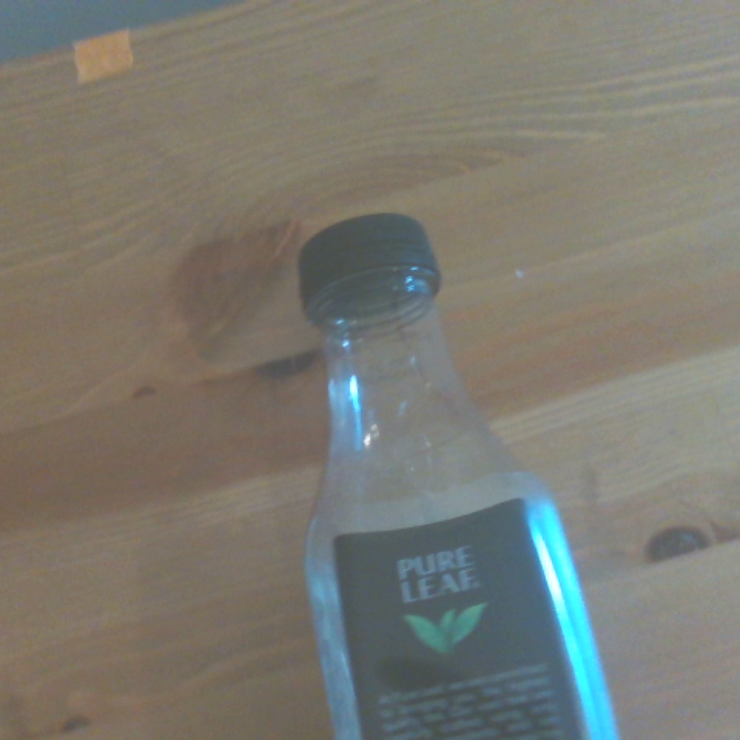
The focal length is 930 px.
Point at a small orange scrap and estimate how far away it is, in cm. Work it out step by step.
Location: (104, 57)
Opposite edges: (74, 63), (132, 51)
Span in pixels = sqrt((132 - 74)^2 + (63 - 51)^2) = 59 px
Real span ≈ 2.2 cm
Distance from the camera = focal length * real span / span in pixels = 930 * 2.2 / 59 = 34.7 cm
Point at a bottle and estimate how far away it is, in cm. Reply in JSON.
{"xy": [444, 594], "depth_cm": 20.5}
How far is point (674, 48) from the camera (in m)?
0.33
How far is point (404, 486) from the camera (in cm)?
22.0
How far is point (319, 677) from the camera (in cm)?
28.1
